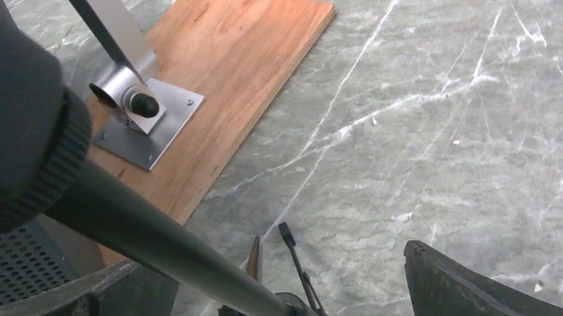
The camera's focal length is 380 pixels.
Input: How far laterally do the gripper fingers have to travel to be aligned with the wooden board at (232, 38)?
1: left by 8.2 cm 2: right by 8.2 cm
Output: 1
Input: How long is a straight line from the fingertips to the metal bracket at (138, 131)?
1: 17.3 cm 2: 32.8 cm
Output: 2
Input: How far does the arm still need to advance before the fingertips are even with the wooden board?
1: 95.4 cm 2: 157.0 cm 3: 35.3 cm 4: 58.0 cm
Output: 3
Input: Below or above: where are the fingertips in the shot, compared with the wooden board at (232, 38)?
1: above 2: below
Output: 2
